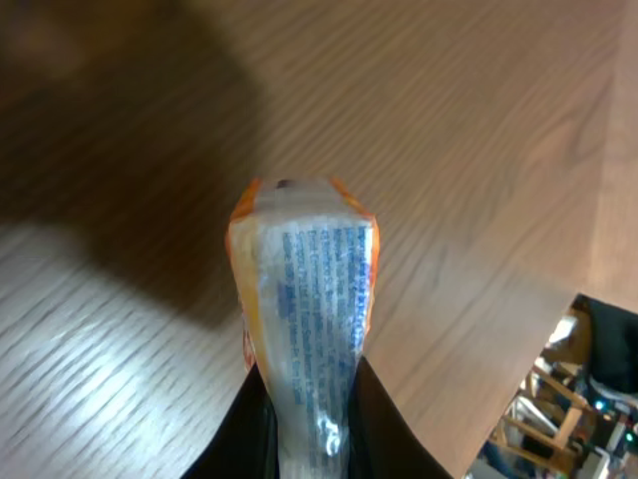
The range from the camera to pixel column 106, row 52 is 9.4 cm.
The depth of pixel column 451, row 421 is 33.3 cm.
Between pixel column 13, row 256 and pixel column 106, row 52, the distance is 5.0 cm.
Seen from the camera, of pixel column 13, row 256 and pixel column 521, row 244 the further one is pixel column 521, row 244.
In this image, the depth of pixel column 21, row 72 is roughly 8.5 cm.
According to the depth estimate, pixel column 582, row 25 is 28.2 cm from the camera.
